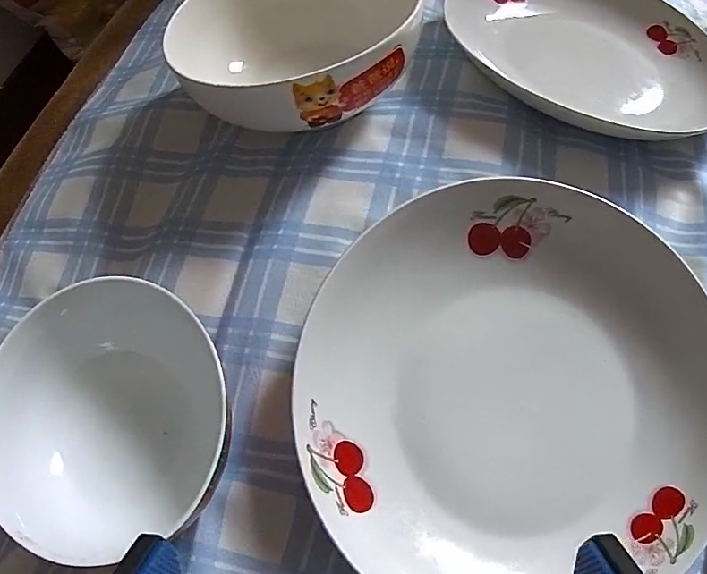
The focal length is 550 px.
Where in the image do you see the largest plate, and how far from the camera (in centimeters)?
(516, 408), 21.6 centimeters

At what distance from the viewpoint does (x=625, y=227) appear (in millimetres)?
223

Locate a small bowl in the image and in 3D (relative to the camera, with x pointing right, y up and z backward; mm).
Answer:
(99, 422), at (-114, -56, -222)

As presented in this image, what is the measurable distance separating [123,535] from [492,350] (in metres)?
0.171

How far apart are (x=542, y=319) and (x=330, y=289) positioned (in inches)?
3.71

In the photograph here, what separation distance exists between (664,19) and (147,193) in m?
0.359

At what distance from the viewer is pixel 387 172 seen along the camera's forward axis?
0.267 meters

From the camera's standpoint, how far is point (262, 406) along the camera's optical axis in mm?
224

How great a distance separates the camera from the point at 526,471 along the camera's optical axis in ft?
0.673

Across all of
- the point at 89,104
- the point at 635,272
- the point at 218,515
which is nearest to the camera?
the point at 218,515

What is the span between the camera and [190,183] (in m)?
0.287

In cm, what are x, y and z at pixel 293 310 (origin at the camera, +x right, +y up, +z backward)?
(-2.6, -1.0, -23.9)

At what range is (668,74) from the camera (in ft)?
0.994

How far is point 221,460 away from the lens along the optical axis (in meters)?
0.185

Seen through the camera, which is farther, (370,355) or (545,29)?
(545,29)

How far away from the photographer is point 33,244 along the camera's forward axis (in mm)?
290

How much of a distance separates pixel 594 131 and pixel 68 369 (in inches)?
11.03

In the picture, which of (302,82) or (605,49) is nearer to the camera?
(302,82)

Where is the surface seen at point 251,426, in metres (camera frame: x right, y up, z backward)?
(-0.042, -0.056, -0.220)
